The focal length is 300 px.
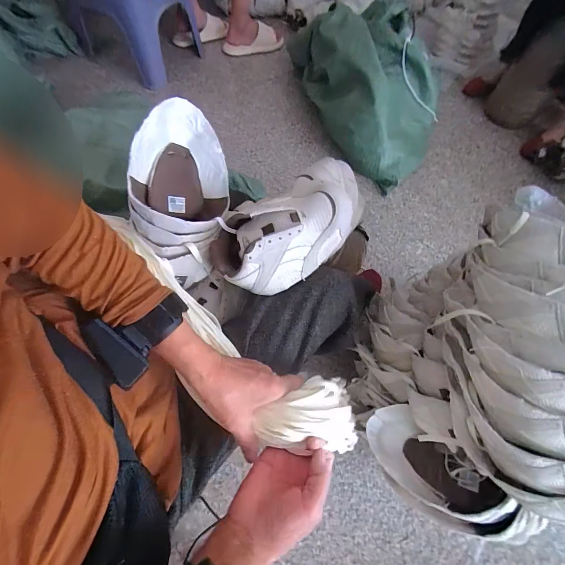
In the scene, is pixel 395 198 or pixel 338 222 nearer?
pixel 338 222

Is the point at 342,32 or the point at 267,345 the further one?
the point at 342,32

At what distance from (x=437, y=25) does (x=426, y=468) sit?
1.666m

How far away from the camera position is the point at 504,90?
1229 mm

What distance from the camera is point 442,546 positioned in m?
0.690

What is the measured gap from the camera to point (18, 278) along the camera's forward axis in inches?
11.22

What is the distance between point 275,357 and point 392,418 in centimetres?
26.3

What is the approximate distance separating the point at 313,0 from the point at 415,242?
113.2 cm

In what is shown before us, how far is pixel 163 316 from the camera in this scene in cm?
28.8

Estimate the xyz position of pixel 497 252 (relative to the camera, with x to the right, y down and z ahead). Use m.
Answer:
(0.288, -0.042, 0.426)

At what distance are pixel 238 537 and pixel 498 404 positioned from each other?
324mm

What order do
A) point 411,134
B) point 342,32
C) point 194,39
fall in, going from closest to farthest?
point 342,32 < point 411,134 < point 194,39

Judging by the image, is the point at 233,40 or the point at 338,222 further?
the point at 233,40

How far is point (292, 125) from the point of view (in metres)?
1.158

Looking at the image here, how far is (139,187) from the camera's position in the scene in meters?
0.455

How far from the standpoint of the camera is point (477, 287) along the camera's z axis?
1.438 feet

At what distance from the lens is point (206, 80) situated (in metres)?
1.248

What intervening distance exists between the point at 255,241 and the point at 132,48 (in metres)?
1.258

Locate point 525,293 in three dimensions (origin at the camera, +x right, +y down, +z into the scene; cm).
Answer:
(29.1, 1.3, 38.3)

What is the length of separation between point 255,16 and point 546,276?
1.710 m

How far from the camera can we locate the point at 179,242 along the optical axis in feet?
1.463

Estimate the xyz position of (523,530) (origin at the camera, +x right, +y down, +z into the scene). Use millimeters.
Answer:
(328, 339, 436)

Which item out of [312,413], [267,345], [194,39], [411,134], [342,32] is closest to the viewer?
[312,413]
